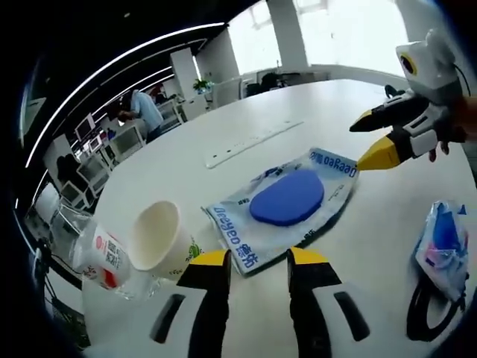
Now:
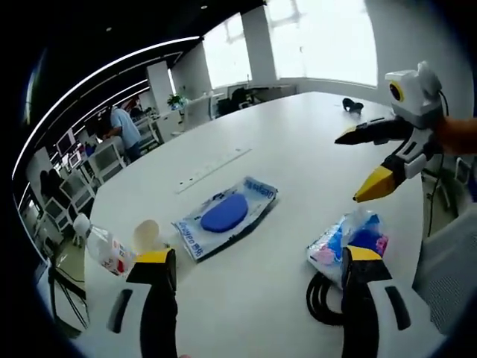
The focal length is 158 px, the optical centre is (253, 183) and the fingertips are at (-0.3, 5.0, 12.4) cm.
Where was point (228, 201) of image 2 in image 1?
[291, 179]
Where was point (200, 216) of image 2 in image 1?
[247, 199]
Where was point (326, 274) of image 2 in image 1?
[437, 280]
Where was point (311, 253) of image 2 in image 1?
[425, 255]
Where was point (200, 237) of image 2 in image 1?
[250, 233]
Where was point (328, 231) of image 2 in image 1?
[427, 225]
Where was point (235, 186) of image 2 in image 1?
[297, 159]
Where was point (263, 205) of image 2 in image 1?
[347, 186]
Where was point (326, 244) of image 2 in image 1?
[432, 241]
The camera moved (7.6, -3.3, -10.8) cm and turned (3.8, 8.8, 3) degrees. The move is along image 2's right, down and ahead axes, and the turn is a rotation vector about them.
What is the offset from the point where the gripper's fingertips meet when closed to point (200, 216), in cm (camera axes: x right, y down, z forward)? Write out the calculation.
Same point in image 1: (247, 199)
Lens distortion: too large to triangulate
Depth ≈ 32.2 cm
Right of the camera ≈ -11.5 cm
Down from the camera ≈ 7.1 cm
Offset = (right, down, depth) - fingertips = (-11.5, 7.1, 32.2) - (-0.3, 5.0, 12.4) = (-11.2, 2.1, 19.8) cm
Is that point where the fingertips would close? no
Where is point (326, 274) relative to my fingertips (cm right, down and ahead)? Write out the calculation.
Same point in image 1: (437, 280)
Lens distortion: too large to triangulate
Depth ≈ 17.1 cm
Right of the camera ≈ 9.9 cm
Down from the camera ≈ 12.2 cm
Offset = (right, down, depth) - fingertips = (9.9, 12.2, 17.1) - (-0.3, 5.0, 12.4) = (10.2, 7.2, 4.7) cm
Is that point where the fingertips would close? no
